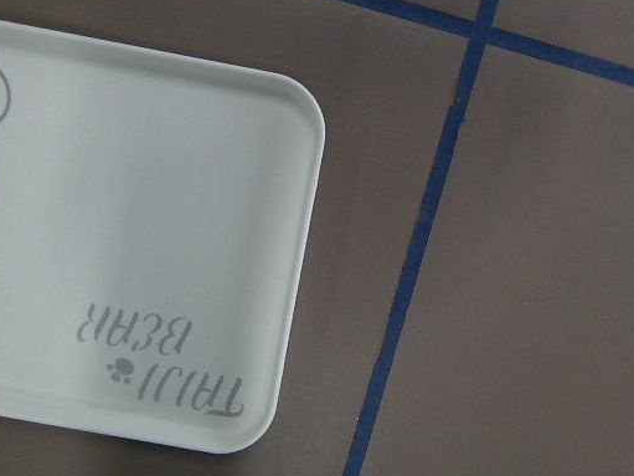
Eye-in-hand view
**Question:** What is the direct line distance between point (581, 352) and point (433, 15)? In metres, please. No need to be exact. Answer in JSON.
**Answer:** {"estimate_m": 0.22}

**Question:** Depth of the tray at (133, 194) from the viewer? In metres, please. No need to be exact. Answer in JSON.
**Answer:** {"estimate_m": 0.34}

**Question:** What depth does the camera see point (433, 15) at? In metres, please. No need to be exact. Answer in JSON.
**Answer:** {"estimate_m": 0.33}

